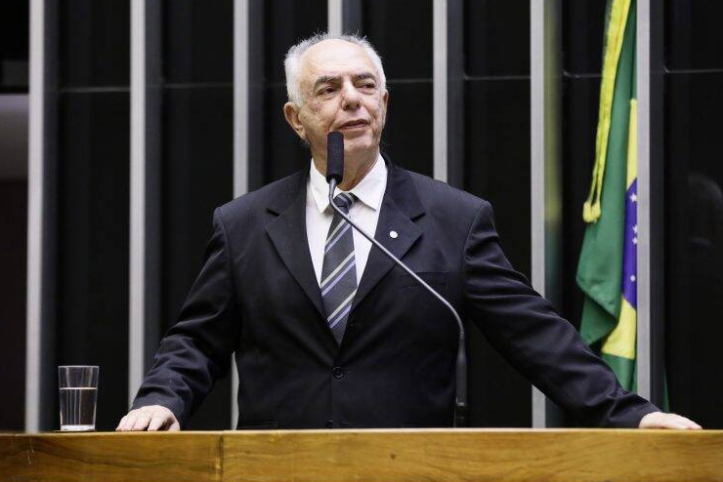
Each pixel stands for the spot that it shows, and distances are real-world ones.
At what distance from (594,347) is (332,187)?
6.06 meters

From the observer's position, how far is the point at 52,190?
11.8m

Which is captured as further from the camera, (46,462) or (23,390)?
(23,390)

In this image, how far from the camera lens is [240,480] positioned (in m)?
3.45

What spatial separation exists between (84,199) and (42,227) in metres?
0.31

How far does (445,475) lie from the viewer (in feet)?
11.0

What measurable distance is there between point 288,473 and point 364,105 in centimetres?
238

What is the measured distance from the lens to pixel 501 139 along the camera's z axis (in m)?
11.2

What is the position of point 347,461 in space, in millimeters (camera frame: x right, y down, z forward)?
(-20, 309, 3386)

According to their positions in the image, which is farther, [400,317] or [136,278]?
[136,278]

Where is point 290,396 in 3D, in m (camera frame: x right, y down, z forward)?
(-0.16, 0.35, 5.40)

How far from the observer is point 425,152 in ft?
37.3

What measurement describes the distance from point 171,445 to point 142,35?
8134 millimetres

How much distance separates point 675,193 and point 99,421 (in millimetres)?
3100

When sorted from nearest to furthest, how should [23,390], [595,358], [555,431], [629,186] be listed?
[555,431]
[595,358]
[629,186]
[23,390]

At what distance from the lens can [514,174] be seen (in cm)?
1117

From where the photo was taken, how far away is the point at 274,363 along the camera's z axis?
549 centimetres

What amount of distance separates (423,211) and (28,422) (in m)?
6.20

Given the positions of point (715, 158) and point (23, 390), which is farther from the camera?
point (23, 390)

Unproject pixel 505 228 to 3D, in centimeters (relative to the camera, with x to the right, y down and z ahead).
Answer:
(67, -6, 1114)

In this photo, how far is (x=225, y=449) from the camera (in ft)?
11.4

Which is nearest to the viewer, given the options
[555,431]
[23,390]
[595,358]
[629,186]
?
[555,431]

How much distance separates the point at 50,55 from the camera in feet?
38.9
